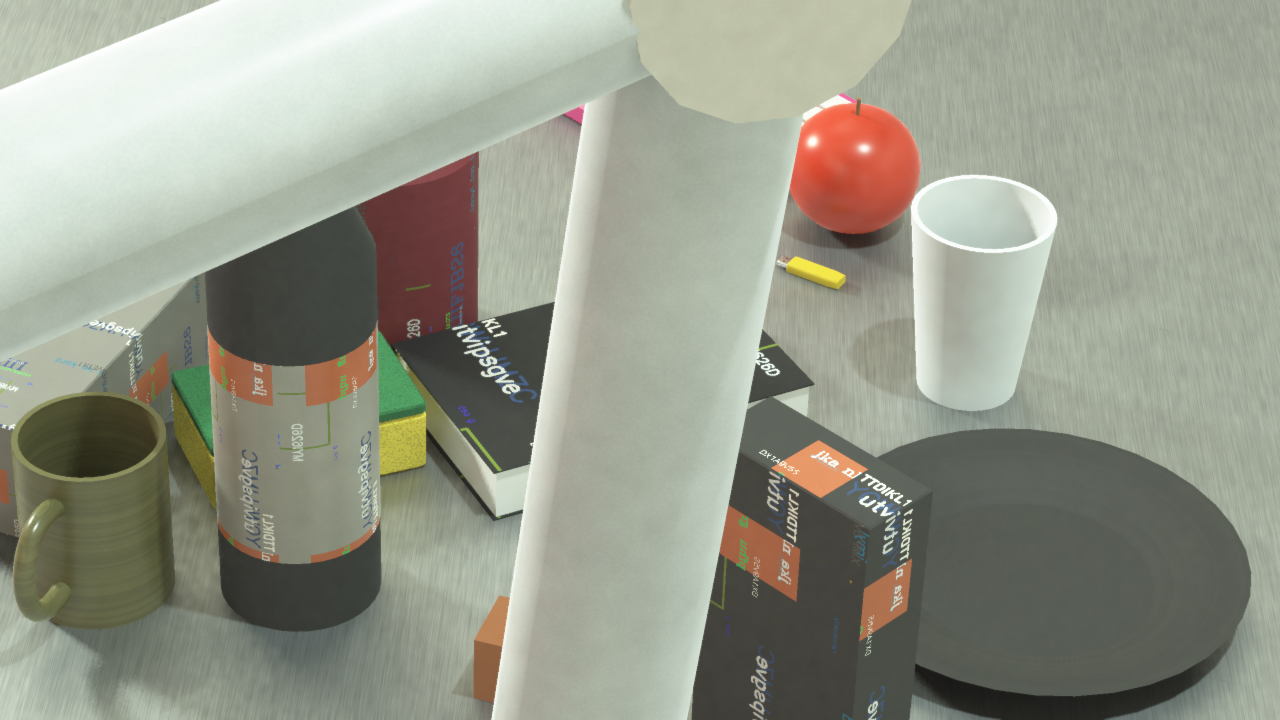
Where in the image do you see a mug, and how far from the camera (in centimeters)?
[94,523], 149.6 centimeters

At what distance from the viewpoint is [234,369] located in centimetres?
145.9

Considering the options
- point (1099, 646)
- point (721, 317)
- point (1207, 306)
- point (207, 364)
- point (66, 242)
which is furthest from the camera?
point (1207, 306)

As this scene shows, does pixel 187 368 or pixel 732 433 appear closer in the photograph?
pixel 732 433

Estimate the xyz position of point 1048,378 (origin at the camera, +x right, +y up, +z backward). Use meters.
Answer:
(0.213, -0.010, -1.724)

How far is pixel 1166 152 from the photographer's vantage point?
1.918 metres

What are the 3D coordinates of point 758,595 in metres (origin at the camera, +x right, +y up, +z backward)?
(0.050, -0.099, -1.390)

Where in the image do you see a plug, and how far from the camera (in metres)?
(812, 271), 1.791 metres

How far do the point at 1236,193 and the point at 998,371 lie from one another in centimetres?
27.3

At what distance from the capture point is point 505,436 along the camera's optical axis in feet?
5.301

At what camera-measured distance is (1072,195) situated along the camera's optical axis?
187.6 centimetres

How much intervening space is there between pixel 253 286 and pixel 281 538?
0.135m

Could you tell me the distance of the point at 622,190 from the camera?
91.5 centimetres

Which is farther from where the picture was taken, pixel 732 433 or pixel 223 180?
pixel 732 433

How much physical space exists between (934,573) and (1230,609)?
0.461 feet

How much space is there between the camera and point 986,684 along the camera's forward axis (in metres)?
1.491

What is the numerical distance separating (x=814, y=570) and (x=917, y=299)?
35.1cm

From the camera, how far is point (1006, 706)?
150.6 cm

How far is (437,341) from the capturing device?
1682 millimetres
